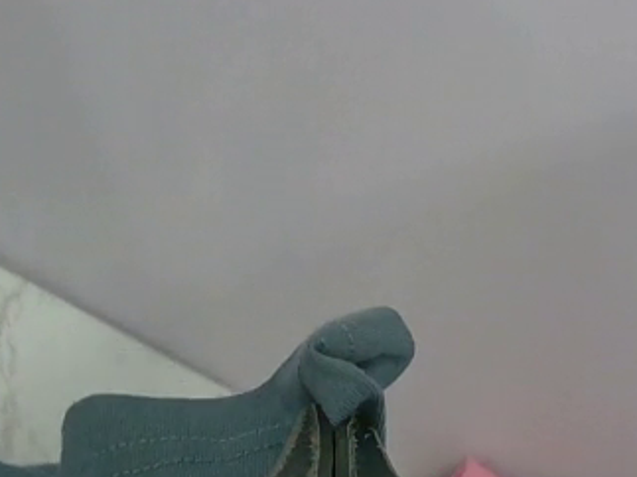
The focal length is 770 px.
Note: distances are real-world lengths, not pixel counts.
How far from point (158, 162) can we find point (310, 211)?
128mm

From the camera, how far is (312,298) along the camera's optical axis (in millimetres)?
651

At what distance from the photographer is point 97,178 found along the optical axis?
2.143 ft

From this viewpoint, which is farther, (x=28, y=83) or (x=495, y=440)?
(x=495, y=440)

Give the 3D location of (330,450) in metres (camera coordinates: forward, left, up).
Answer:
(0.119, -0.002, -0.033)

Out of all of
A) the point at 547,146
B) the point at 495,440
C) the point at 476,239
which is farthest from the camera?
the point at 495,440

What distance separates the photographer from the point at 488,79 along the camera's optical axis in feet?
1.647

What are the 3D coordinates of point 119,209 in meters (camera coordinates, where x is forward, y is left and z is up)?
(0.666, 0.168, 0.023)

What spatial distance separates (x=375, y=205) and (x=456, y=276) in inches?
3.29

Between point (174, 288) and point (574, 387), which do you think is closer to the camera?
point (574, 387)

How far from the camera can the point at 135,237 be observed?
677 mm

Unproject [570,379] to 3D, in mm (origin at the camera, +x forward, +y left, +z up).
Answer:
(609, -205, -114)

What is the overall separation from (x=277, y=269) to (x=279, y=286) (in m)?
0.019

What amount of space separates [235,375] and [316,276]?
16.1 centimetres

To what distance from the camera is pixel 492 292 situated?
58.9 centimetres

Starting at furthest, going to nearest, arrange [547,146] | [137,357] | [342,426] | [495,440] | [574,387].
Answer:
[137,357]
[495,440]
[574,387]
[547,146]
[342,426]

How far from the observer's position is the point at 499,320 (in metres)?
0.600

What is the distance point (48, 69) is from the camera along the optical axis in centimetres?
60.9

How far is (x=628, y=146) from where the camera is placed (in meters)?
0.495

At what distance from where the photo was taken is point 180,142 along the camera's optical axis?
0.607m

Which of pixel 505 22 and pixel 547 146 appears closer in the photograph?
pixel 505 22

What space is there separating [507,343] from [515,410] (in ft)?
0.245

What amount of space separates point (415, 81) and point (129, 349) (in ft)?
1.270
